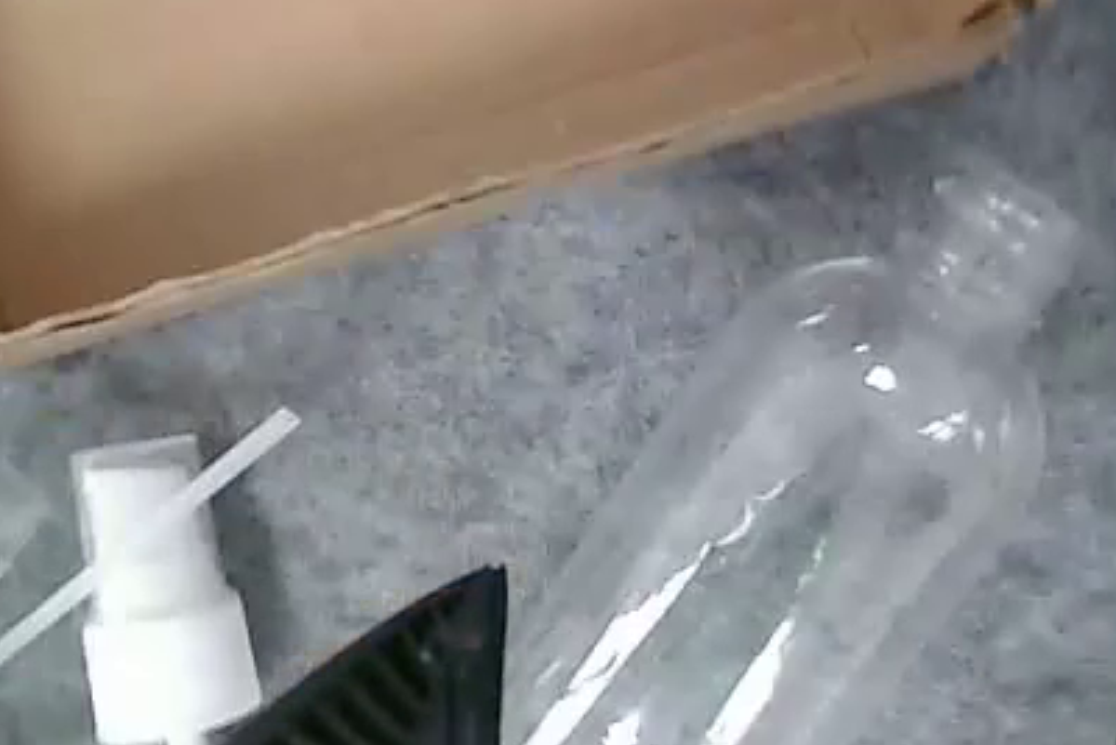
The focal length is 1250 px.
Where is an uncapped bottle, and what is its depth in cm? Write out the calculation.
Location: (785, 551)
Endpoints: (615, 491), (893, 683)
Size in pixels = √((893 − 615)² + (683 − 491)²) = 338 px
Actual size ≈ 4.8 cm
Distance = focal length × actual size / size in pixels = 1250 × 4.8 / 338 = 17.8 cm
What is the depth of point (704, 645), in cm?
18.3
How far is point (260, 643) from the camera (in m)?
0.20
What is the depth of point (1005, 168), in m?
0.16
